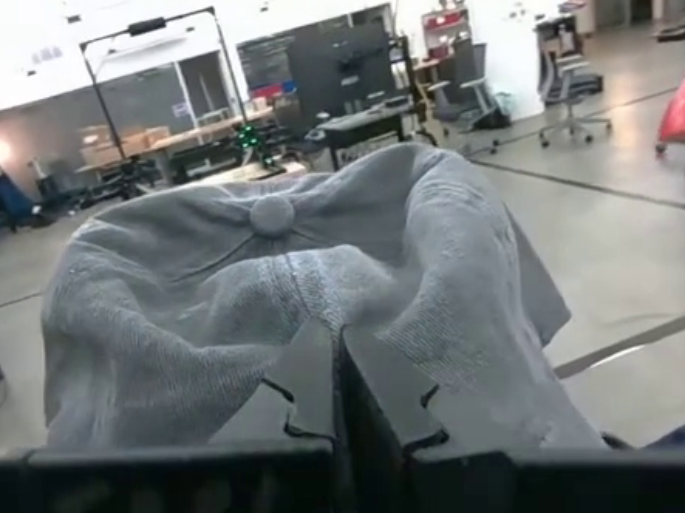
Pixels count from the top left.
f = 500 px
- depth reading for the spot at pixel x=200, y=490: 3.5 cm
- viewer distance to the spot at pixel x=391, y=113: 283.1 cm
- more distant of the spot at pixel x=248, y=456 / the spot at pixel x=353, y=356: The spot at pixel x=353, y=356
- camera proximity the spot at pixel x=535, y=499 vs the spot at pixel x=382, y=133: The spot at pixel x=535, y=499
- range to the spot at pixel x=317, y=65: 277.2 cm
